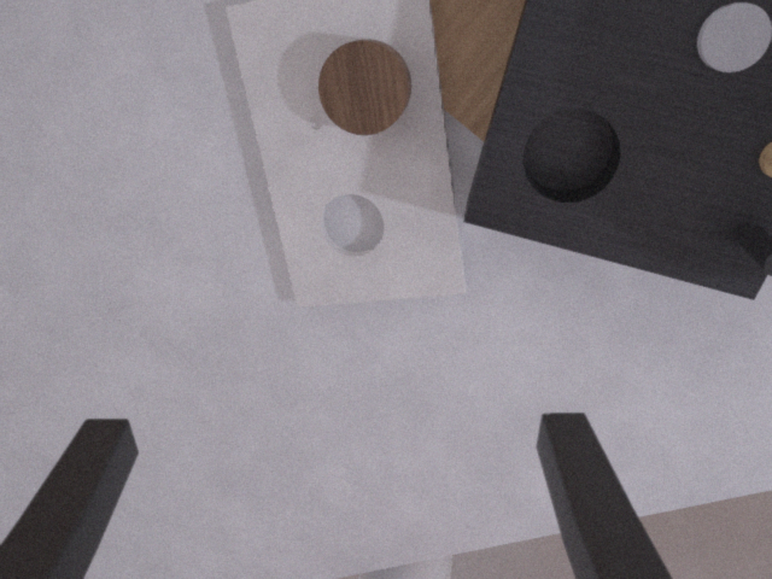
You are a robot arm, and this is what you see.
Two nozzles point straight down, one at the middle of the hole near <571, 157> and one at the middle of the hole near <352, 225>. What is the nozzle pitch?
5.8 in

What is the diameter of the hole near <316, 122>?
0.3 in

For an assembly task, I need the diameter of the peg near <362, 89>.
2.1 in

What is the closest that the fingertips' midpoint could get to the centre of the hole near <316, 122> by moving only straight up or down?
3.4 in

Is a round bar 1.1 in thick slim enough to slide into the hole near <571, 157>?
Yes

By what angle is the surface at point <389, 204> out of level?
0°

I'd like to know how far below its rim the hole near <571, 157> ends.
1.1 in

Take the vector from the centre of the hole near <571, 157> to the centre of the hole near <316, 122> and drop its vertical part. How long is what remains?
6.1 in

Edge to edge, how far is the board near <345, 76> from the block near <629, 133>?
0.3 in

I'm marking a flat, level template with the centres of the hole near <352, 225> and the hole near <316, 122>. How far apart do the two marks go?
2.8 in

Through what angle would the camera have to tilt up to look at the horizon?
64°

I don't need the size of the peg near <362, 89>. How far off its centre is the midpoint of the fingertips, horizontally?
2.5 in

